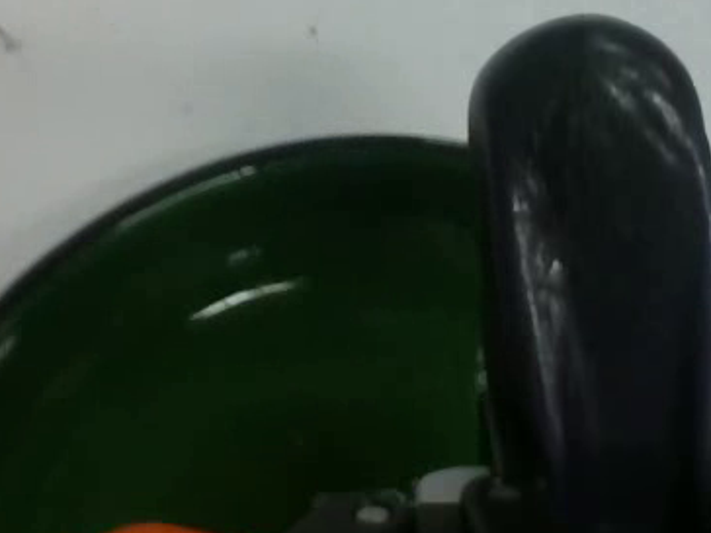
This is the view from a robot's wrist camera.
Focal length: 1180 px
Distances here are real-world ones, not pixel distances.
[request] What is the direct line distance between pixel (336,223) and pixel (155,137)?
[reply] 6.4 centimeters
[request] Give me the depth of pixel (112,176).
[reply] 31.7 centimeters
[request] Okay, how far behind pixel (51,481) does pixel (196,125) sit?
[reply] 4.7 centimeters
